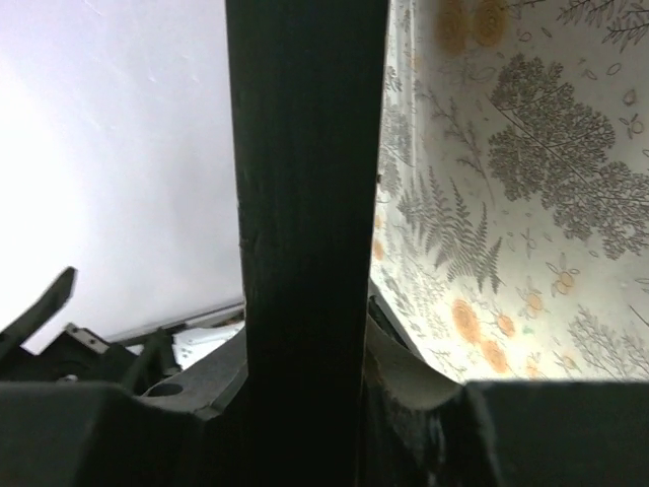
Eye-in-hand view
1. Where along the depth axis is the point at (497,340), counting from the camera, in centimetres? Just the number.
35.1
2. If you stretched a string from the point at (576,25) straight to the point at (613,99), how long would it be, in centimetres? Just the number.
4.2
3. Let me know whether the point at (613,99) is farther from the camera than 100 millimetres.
yes
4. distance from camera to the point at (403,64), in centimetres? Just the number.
38.0
